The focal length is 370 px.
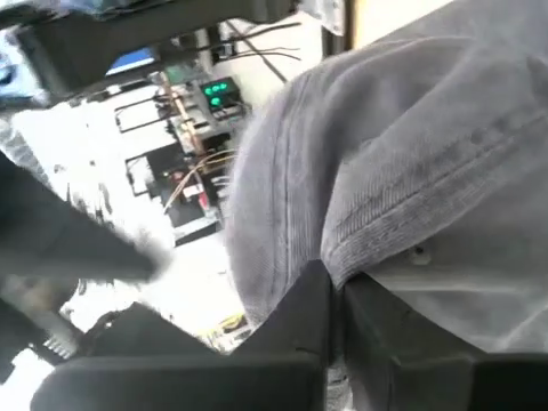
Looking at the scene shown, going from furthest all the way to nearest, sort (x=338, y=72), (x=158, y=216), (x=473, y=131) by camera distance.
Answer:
(x=158, y=216) > (x=338, y=72) > (x=473, y=131)

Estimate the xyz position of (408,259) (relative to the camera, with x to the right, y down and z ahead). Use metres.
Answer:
(0.038, 0.015, 0.103)

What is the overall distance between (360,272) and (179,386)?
6.5 cm

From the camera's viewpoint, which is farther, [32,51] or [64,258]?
[32,51]

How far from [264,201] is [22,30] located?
1.156ft

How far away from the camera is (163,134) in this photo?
17.492 ft

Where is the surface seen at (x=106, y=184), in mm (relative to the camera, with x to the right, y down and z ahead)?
(-2230, -281, 5049)

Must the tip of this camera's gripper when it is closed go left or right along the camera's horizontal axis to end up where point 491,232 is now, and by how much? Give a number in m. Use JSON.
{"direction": "right", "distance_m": 0.050}

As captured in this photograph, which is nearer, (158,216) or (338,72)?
(338,72)

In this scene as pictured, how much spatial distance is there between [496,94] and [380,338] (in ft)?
0.257

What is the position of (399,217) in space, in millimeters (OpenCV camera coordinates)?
(32, 3, 92)

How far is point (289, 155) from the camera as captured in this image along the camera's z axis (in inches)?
4.74

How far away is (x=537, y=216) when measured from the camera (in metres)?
0.110

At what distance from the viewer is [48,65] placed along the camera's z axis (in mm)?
365

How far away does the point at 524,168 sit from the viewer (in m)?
0.101

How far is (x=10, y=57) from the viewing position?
352 mm

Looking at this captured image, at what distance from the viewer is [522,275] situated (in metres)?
0.114

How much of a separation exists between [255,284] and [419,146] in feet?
0.217

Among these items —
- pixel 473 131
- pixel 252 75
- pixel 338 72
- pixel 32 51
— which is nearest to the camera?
pixel 473 131

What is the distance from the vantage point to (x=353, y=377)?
82 mm

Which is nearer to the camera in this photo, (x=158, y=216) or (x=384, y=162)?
(x=384, y=162)

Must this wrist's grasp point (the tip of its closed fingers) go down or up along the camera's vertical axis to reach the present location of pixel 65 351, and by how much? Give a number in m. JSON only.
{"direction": "down", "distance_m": 0.052}

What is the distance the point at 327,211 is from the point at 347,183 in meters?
0.012

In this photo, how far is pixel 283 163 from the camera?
0.122 m

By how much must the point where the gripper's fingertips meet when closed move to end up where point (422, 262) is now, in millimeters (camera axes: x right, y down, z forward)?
(28, -4, -4)

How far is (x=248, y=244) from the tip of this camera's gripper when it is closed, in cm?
3.0

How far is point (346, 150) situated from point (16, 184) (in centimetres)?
11.3
